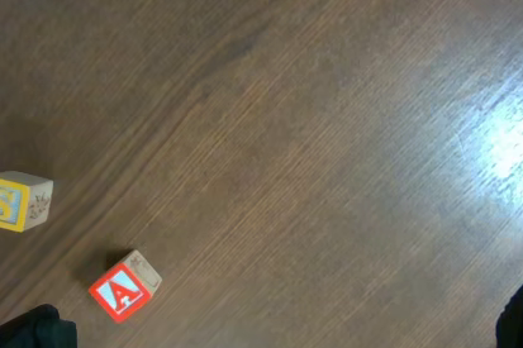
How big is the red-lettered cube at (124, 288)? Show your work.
Physical span: about 3.9 cm
Opposite edges: (104, 306), (151, 266)
Span in pixels = sqrt((151 - 104)^2 + (306 - 266)^2) = 62 px
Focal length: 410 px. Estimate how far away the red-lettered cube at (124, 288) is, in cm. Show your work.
Depth = focal length * physical span / span in pixels = 410 * 3.9 / 62 = 25.8 cm
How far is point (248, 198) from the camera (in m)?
0.288
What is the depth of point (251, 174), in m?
0.286
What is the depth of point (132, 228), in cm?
28.9
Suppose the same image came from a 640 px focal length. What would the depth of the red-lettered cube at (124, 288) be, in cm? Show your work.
Depth = focal length * physical span / span in pixels = 640 * 3.9 / 62 = 40.3 cm
